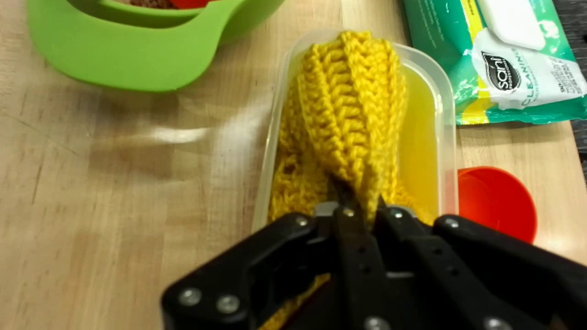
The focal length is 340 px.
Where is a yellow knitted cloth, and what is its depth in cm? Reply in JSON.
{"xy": [343, 113], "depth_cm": 14.7}
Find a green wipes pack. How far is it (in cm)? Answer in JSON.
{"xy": [496, 41], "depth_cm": 27.1}
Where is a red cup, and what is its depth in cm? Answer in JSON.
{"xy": [496, 204], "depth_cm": 24.8}
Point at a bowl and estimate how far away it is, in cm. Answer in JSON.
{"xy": [123, 46], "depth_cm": 16.1}
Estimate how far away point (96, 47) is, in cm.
16.0
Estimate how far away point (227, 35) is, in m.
0.209
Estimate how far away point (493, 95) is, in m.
0.255
